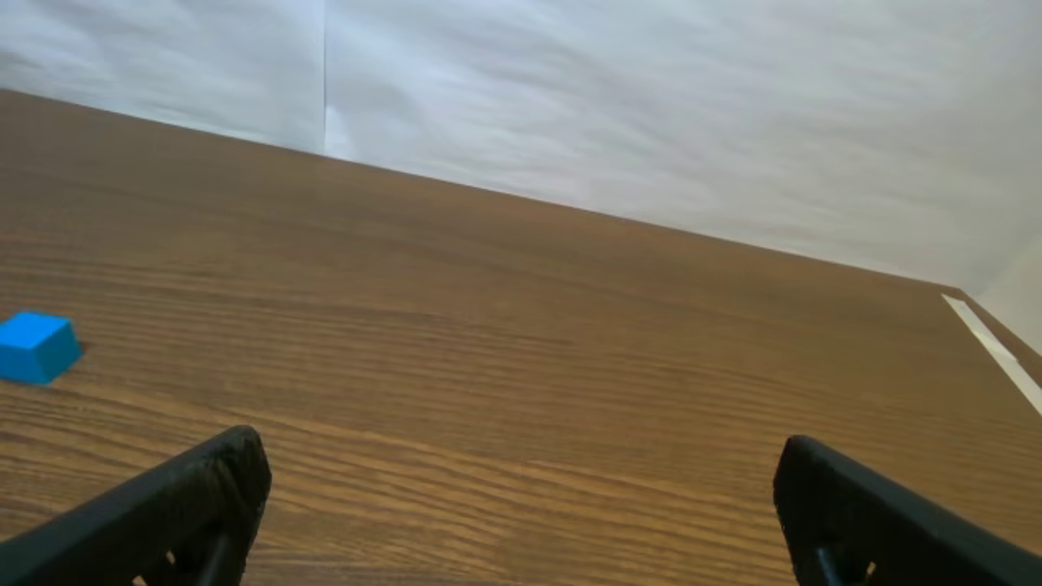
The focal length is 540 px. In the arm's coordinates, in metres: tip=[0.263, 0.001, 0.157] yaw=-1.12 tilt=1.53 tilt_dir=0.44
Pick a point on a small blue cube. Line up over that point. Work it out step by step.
Small blue cube: at (38, 339)
Where the gripper would land: below the image
Gap right in the image ≈ -0.238 m
Gap up in the image ≈ 0.155 m
Image right, in the arm's axes = (cos(yaw), sin(yaw)) = (cos(-1.12), sin(-1.12)) = (0.436, -0.900)
Image up, in the arm's axes = (-sin(yaw), cos(yaw)) = (0.900, 0.436)
Move = gap right × image right + gap up × image up = -0.238 × (0.436, -0.900) + 0.155 × (0.900, 0.436) = (0.036, 0.282) m
Target = tip + move = (0.263, 0.001) + (0.036, 0.282) = (0.299, 0.283) m
Length of the move = √(0.036² + 0.282²) = 0.284 m
Lined up already (within 0.02 m)? 0.284 ≥ 0.02, so no
